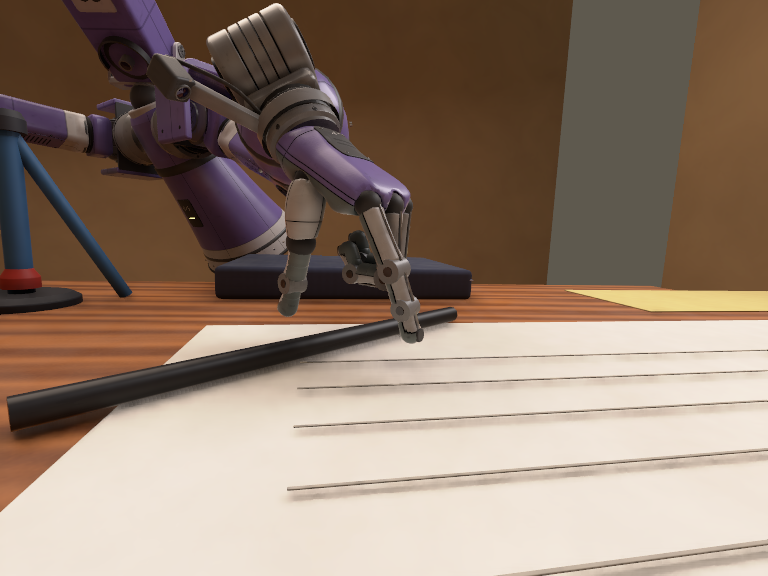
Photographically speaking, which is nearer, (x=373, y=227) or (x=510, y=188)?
(x=373, y=227)

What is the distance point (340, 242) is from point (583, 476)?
2692 millimetres

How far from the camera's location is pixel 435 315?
39.5 cm

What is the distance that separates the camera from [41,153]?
7.857ft

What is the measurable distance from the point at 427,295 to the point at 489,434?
1.258 ft

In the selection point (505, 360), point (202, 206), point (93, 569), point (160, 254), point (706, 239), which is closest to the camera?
point (93, 569)

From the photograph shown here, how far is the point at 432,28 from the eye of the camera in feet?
8.808

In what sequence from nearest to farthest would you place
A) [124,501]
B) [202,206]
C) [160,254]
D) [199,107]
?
[124,501], [199,107], [202,206], [160,254]

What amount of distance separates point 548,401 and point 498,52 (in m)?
3.178

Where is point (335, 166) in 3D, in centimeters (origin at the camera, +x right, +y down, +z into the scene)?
(-3.2, -7.9, 25.5)

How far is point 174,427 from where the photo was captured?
0.605 feet

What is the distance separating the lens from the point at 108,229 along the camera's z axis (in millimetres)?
2520

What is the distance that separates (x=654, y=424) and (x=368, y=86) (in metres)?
2.867

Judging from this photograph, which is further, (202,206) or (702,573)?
(202,206)

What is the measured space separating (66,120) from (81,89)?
205.9 centimetres

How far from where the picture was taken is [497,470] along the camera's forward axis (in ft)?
0.504

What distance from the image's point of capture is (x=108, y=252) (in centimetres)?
254.0

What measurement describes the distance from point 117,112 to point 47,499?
106.1cm

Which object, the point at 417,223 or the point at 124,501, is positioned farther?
the point at 417,223

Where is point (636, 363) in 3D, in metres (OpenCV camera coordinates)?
(0.195, 0.058, 0.302)

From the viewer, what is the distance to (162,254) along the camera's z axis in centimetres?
259.8

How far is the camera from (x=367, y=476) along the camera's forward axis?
0.501 feet

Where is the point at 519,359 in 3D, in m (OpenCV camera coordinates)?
(0.105, 0.055, 0.302)
